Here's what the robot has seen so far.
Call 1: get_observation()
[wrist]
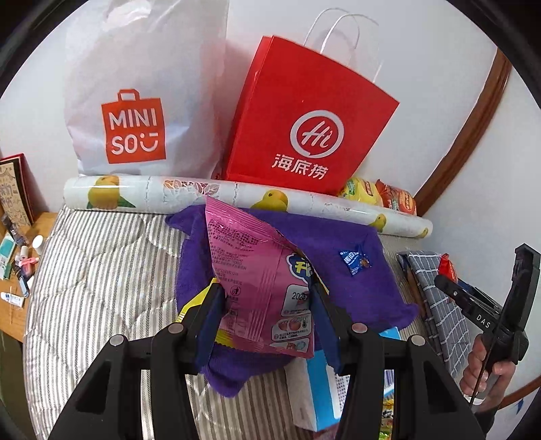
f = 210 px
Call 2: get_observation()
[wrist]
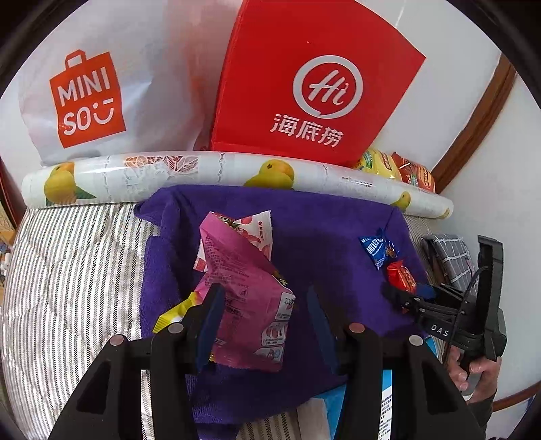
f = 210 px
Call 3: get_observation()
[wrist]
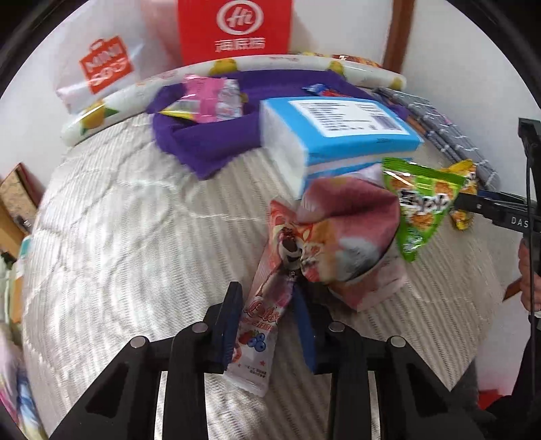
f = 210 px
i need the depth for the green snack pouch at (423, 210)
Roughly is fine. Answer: 5 inches.
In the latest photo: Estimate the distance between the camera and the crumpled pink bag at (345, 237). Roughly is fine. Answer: 4 inches.
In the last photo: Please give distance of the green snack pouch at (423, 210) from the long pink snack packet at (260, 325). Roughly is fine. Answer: 5 inches.
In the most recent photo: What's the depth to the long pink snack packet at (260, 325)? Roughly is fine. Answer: 4 inches.
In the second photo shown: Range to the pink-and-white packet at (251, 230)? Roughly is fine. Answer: 8 inches.
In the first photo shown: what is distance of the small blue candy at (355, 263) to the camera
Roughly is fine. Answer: 13 inches.
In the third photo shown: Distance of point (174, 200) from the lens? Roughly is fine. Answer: 7 inches.
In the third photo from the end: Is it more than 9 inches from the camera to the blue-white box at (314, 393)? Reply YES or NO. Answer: NO.
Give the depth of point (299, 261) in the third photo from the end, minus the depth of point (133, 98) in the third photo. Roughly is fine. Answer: -5 inches.
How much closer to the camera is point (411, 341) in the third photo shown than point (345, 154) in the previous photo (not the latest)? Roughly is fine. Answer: 6 inches.
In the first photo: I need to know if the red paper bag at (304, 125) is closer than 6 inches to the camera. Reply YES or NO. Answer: NO.
